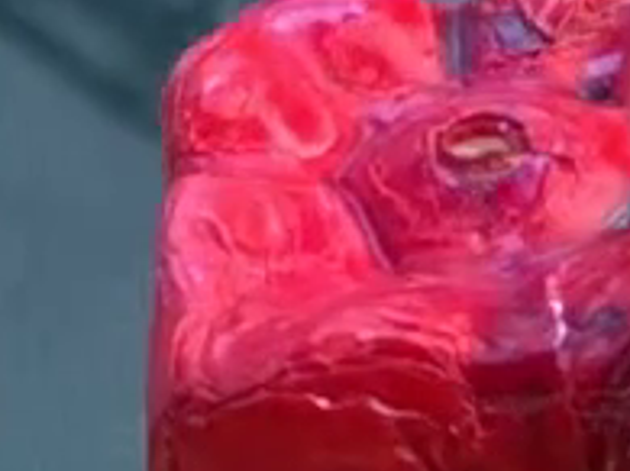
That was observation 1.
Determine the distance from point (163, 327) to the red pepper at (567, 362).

2.8cm

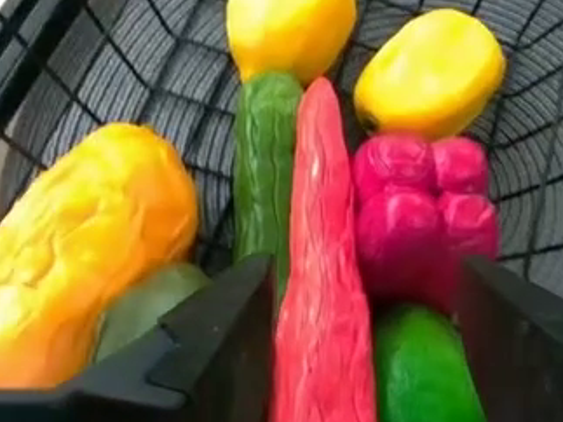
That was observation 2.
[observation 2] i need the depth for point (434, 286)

18.3cm

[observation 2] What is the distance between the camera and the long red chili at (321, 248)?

17.7cm

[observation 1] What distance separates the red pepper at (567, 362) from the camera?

6.3cm

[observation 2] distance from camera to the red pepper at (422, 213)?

16.8cm

